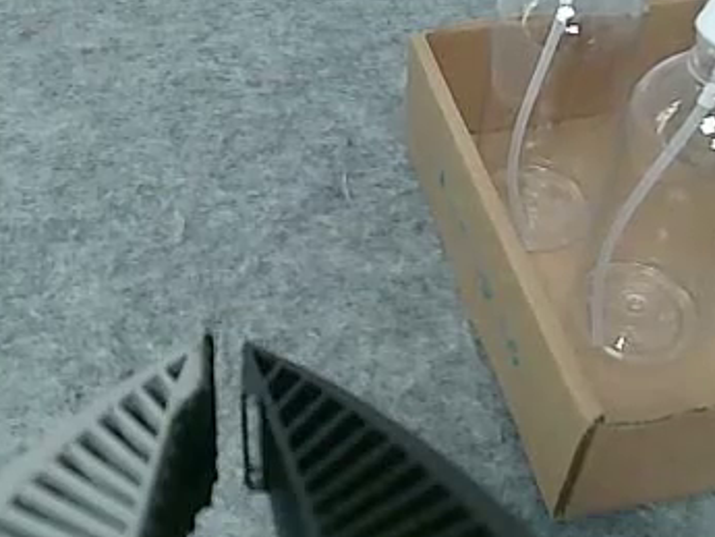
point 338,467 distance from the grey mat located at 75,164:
9.3 in
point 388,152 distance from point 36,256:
4.8 in
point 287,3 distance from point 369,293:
5.9 in
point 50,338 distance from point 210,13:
6.3 in
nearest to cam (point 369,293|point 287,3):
Point 369,293
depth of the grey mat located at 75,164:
12.5 in
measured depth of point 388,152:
12.6 in
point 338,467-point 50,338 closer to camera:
Point 338,467
